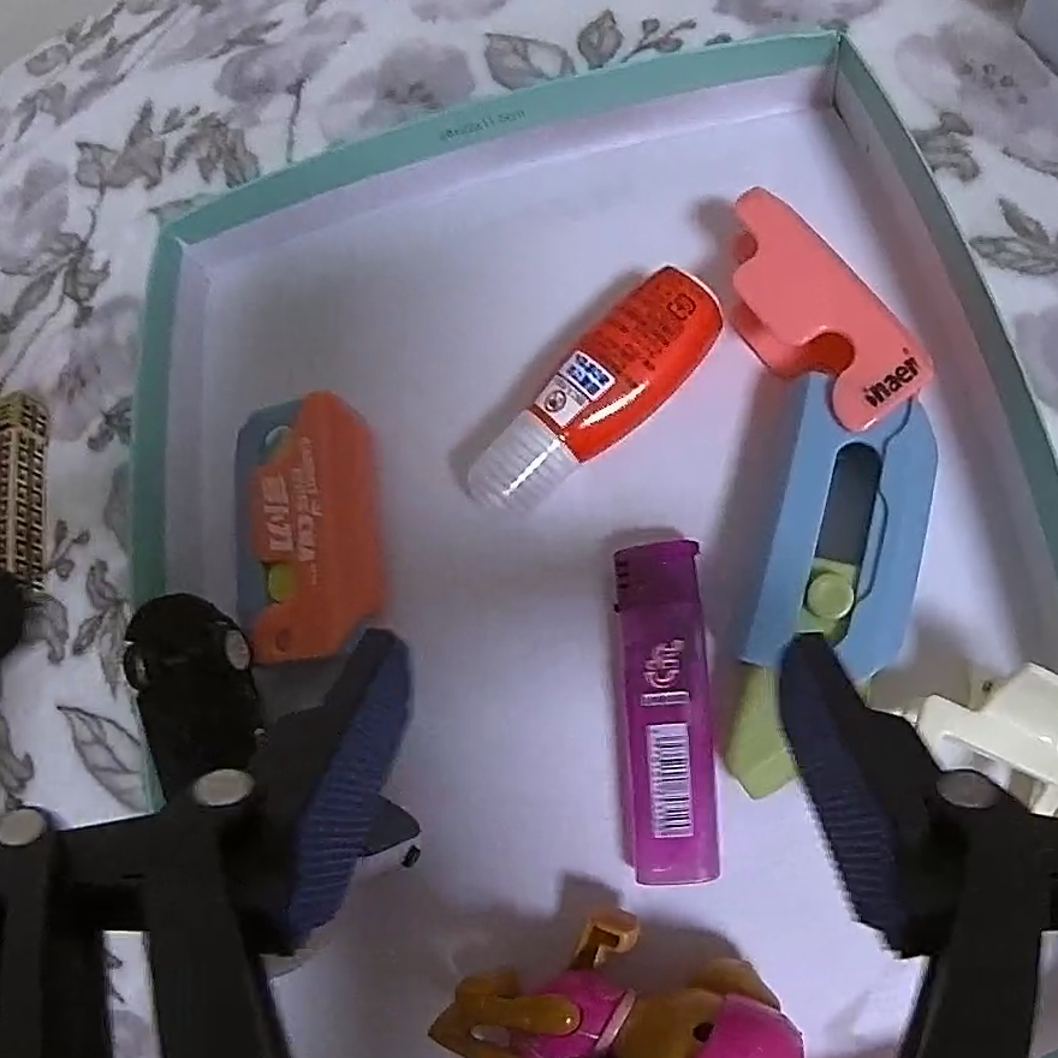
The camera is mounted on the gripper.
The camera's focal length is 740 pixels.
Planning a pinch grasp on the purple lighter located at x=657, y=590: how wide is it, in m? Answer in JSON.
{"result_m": 0.020}
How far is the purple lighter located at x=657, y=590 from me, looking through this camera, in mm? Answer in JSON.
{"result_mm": 167}
